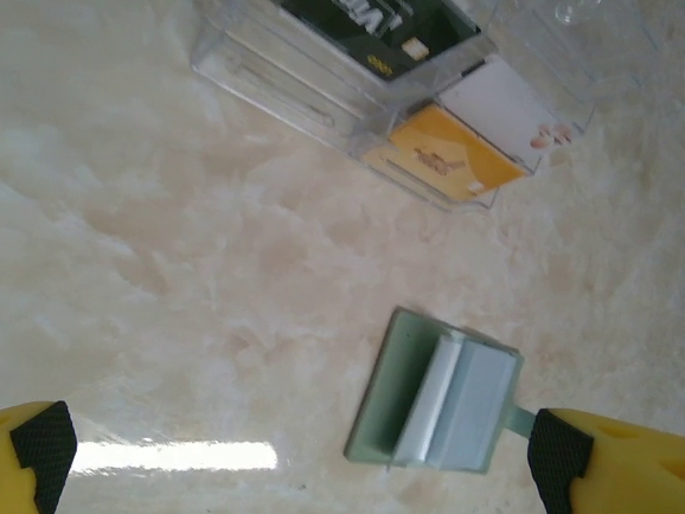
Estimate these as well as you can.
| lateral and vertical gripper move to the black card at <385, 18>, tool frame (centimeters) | right by 4 and up by 8 |
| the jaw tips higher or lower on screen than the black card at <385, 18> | lower |
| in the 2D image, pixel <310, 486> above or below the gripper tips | below |
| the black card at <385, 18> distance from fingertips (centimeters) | 18 |
